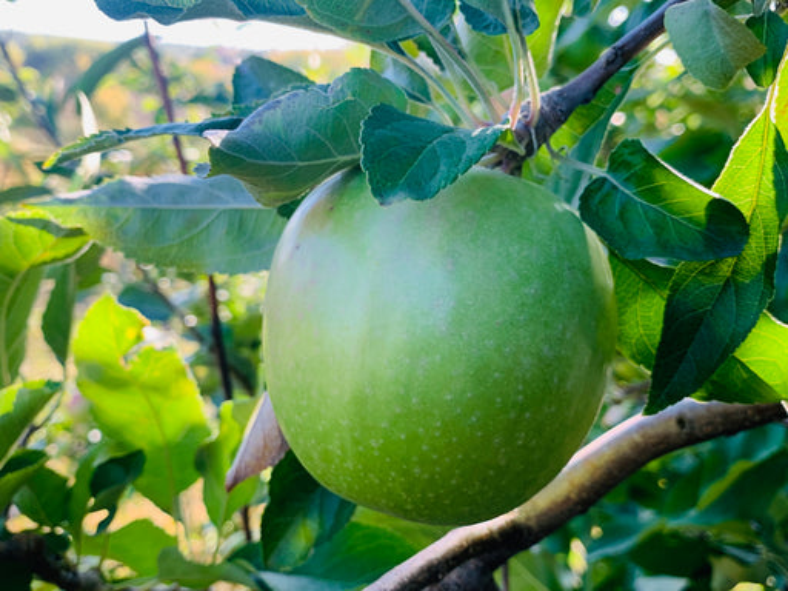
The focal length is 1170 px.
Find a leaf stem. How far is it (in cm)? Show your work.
Location: (430, 82)
Edge pixels: (376, 45), (473, 123)
Size in pixels = sqrt((473 - 376)^2 + (123 - 45)^2) = 124 px
Physical size: about 2.9 cm
Distance = focal length * physical size / size in pixels = 1170 * 2.9 / 124 = 27.4 cm
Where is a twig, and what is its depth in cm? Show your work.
Location: (165, 96)
Edge pixels: (145, 23), (185, 173)
Size in pixels = sqrt((185 - 145)^2 + (173 - 23)^2) = 155 px
Physical size: about 5.7 cm
Distance = focal length * physical size / size in pixels = 1170 * 5.7 / 155 = 43.0 cm
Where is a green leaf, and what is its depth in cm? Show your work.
Location: (176, 222)
Edge pixels: (43, 203), (277, 237)
Size in pixels = sqrt((277 - 43)^2 + (237 - 203)^2) = 236 px
Physical size: about 6.1 cm
Distance = focal length * physical size / size in pixels = 1170 * 6.1 / 236 = 30.2 cm
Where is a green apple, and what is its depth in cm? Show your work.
Location: (436, 342)
Edge pixels: (267, 379), (614, 308)
Size in pixels = sqrt((614 - 267)^2 + (379 - 308)^2) = 354 px
Physical size: about 7.5 cm
Distance = focal length * physical size / size in pixels = 1170 * 7.5 / 354 = 24.8 cm
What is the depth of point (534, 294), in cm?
24.5
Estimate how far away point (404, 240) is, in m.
0.245
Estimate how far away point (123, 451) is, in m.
0.342
